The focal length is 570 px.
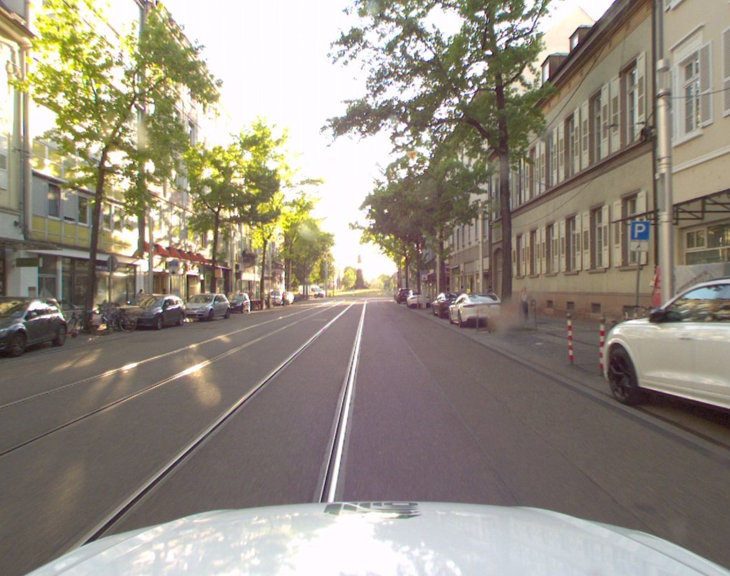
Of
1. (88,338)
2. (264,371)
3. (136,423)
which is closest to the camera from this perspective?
(136,423)

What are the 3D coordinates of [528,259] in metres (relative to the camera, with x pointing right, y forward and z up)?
(9.20, 32.21, 1.57)

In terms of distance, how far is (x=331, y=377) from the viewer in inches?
388

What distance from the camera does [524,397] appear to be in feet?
26.7

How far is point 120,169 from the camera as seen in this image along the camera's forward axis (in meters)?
21.4

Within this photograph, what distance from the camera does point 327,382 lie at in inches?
368

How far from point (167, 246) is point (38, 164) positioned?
52.0 ft

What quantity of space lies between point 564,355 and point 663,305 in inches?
232

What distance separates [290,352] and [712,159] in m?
12.0

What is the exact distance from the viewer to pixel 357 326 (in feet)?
77.5

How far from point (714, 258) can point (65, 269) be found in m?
26.6

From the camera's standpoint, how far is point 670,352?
676 cm

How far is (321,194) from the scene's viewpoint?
5838 cm

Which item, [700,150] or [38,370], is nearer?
[38,370]

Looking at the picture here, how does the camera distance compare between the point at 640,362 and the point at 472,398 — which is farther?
the point at 472,398

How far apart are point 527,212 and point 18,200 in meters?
24.9

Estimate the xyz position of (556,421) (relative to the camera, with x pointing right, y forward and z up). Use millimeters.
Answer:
(2256, 6738, -1542)

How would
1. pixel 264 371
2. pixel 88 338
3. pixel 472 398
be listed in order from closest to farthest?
pixel 472 398 → pixel 264 371 → pixel 88 338

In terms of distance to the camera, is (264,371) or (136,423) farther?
(264,371)

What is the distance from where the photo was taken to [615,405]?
7.69 meters

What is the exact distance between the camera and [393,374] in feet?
32.8

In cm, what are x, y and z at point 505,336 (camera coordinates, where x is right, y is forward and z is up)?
(445, 1816, -152)

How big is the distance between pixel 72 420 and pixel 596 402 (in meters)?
6.68
